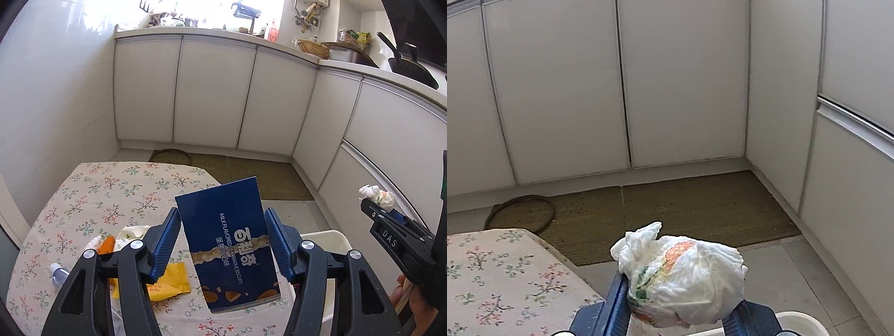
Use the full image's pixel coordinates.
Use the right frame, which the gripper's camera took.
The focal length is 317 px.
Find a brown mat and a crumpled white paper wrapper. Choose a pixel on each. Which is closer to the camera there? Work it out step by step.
Brown mat: at (671, 212), depth ≈ 97.8 cm
Crumpled white paper wrapper: at (684, 275), depth ≈ 9.8 cm
Comparison: 9.8 < 97.8
Closer to the camera: crumpled white paper wrapper
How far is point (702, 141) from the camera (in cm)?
104.5
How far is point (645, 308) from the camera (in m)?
0.100
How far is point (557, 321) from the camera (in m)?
0.347
